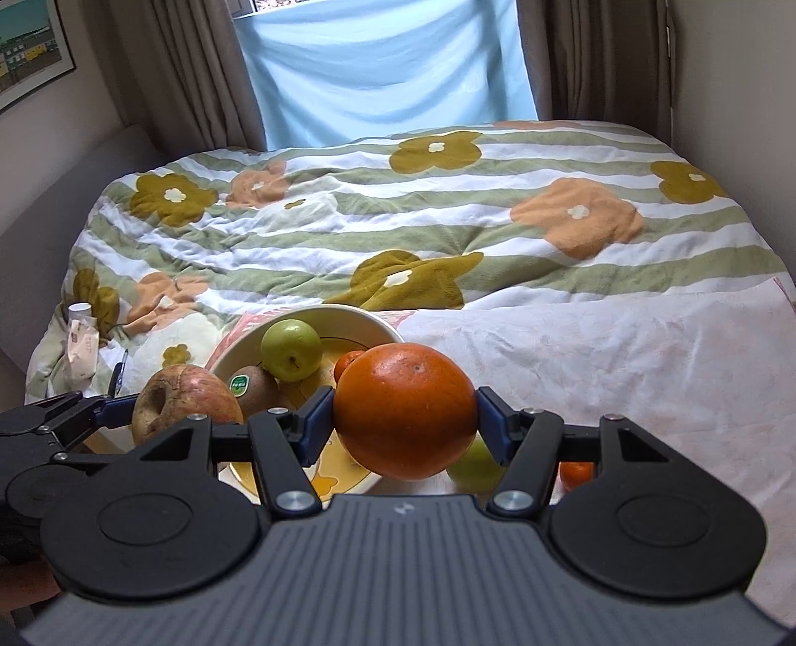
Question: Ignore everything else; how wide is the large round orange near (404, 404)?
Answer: Around 2.0 in across.

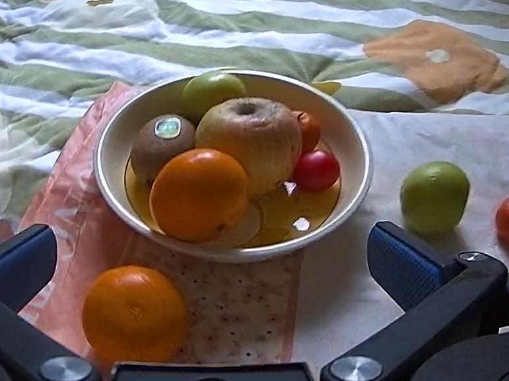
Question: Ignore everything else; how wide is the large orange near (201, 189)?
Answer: Around 2.2 in across.

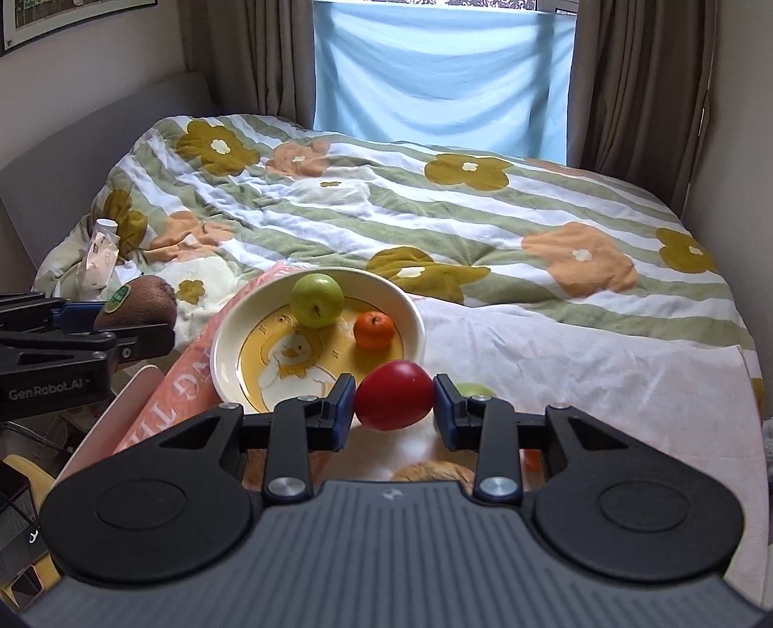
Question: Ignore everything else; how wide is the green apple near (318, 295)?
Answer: Around 2.1 in across.

